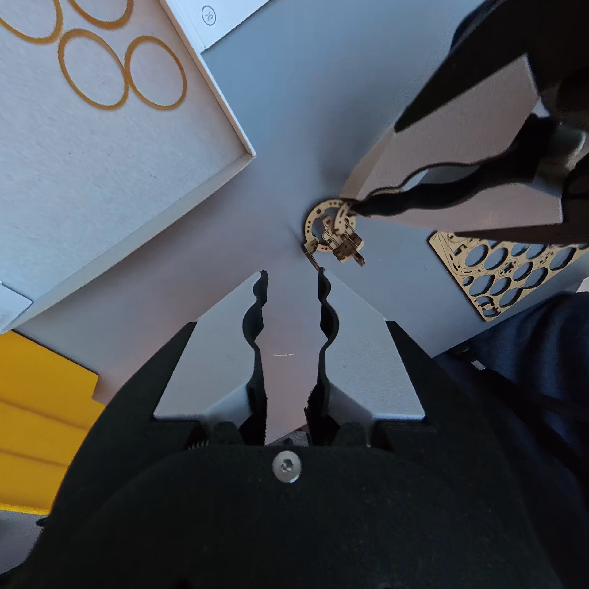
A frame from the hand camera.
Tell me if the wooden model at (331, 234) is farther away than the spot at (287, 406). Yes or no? no
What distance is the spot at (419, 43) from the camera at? 143 millimetres
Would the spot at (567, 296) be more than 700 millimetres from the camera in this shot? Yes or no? no
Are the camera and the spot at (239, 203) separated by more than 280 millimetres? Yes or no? no
